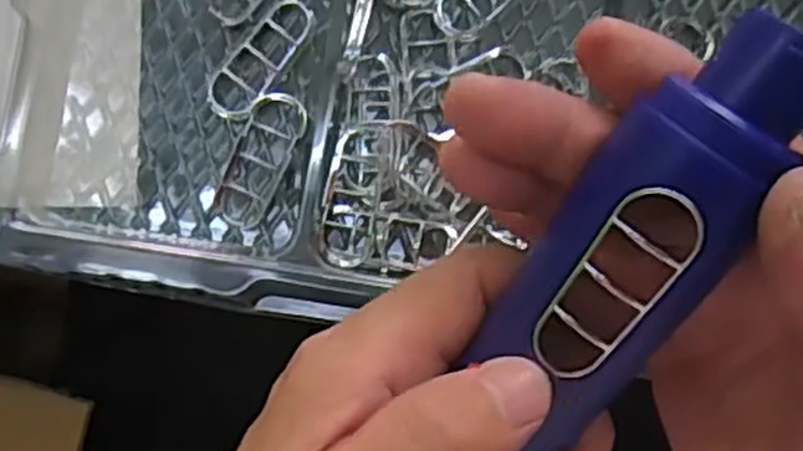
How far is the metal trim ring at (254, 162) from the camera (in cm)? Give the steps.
Endpoints: (291, 95), (229, 223)
Real size ≈ 5.4 cm
Size in pixels = √((291 - 229)² + (223 - 95)²) = 142 px
Focal length ≈ 860 px
Distance from the camera = focal length × real size / size in pixels = 860 × 5.4 / 142 = 32.7 cm
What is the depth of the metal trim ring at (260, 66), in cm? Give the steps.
Endpoints: (307, 7), (213, 113)
Real size ≈ 5.4 cm
Size in pixels = √((307 - 213)² + (113 - 7)²) = 142 px
Distance from the camera = focal length × real size / size in pixels = 860 × 5.4 / 142 = 32.7 cm
